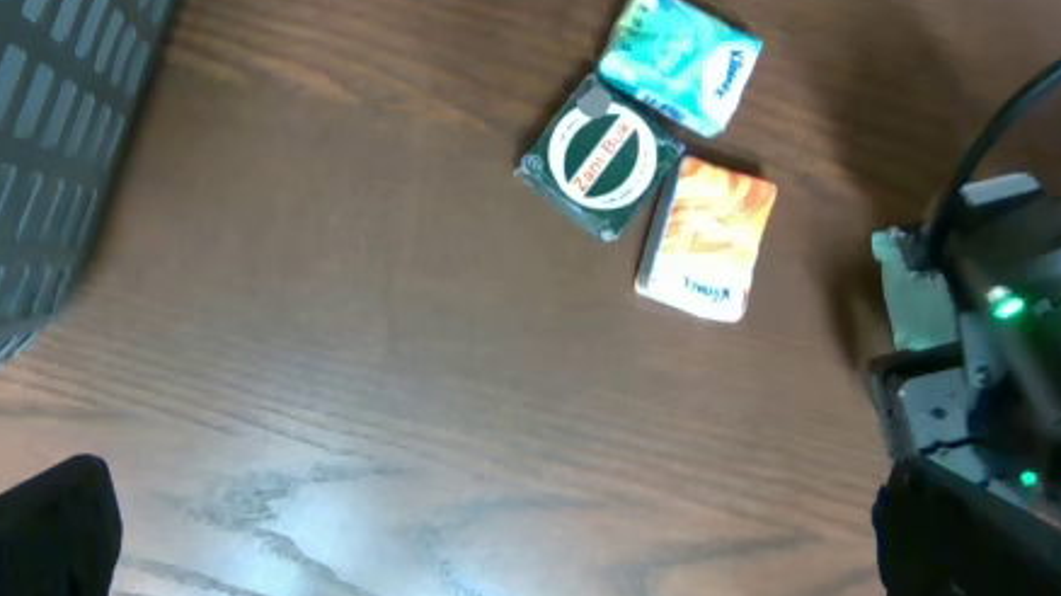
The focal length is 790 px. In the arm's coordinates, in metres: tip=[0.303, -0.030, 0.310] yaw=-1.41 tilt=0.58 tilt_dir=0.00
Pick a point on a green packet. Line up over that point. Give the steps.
Green packet: pixel (599, 161)
Where the gripper would land: (424, 358)
Error right in the image ≈ 0.085 m
Error up in the image ≈ 0.101 m
Image right, in the arm's axes = (cos(yaw), sin(yaw)) = (cos(-1.41), sin(-1.41)) = (0.160, -0.987)
Image up, in the arm's axes = (-sin(yaw), cos(yaw)) = (0.987, 0.160)
Move = error right × image right + error up × image up = 0.085 × (0.160, -0.987) + 0.101 × (0.987, 0.160) = (0.113, -0.068) m
Goal = tip + move = (0.303, -0.030) + (0.113, -0.068) = (0.416, -0.098) m
Length of the move = √(0.113² + (-0.068)²) = 0.132 m
Lined up before the move (within 0.02 m)? 0.132 ≥ 0.02, so no
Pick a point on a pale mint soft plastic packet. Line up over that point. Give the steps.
Pale mint soft plastic packet: pixel (681, 59)
Where the gripper would land: (424, 358)
Error right in the image ≈ 0.127 m
Error up in the image ≈ 0.153 m
Image right, in the arm's axes = (cos(yaw), sin(yaw)) = (cos(-1.41), sin(-1.41)) = (0.160, -0.987)
Image up, in the arm's axes = (-sin(yaw), cos(yaw)) = (0.987, 0.160)
Move = error right × image right + error up × image up = 0.127 × (0.160, -0.987) + 0.153 × (0.987, 0.160) = (0.171, -0.101) m
Goal = tip + move = (0.303, -0.030) + (0.171, -0.101) = (0.474, -0.131) m
Length of the move = √(0.171² + (-0.101)²) = 0.199 m
Lined up before the move (within 0.02 m)? 0.199 ≥ 0.02, so no
